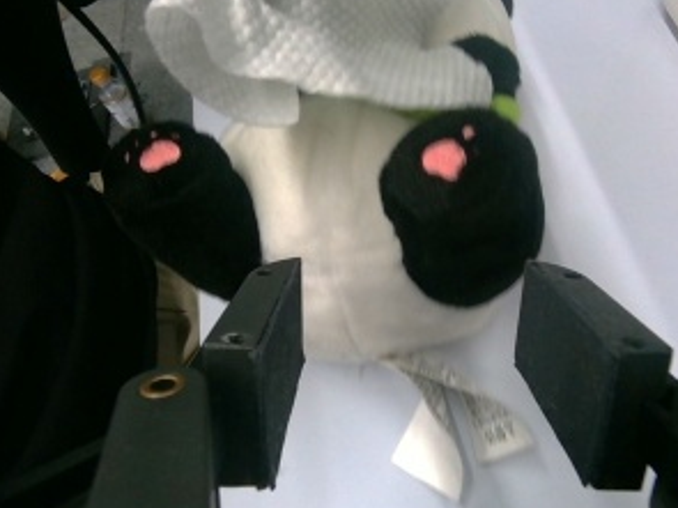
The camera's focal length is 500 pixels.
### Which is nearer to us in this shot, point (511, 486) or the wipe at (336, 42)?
The wipe at (336, 42).

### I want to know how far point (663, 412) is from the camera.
0.066 metres.

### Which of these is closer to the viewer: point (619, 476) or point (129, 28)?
Point (619, 476).

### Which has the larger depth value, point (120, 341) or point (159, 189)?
Point (120, 341).

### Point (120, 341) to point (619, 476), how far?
0.363 metres.

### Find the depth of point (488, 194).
0.136 metres.

